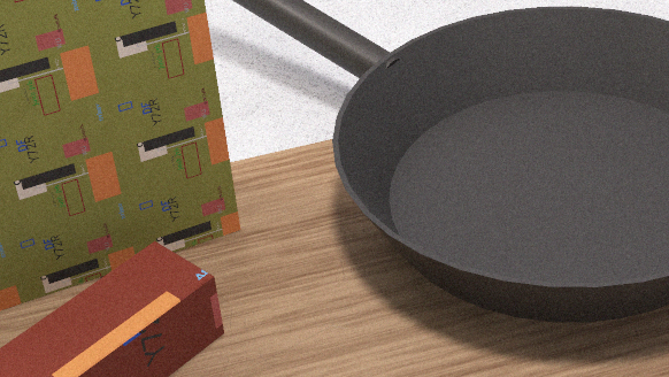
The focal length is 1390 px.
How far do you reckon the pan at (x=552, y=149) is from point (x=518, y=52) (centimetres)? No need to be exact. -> 7 cm
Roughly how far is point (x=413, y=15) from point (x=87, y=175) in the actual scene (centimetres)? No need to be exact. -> 29 cm
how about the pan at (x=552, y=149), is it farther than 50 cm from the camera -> yes
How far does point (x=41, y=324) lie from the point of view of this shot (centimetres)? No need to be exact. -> 64 cm
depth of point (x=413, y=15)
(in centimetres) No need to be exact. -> 89 cm
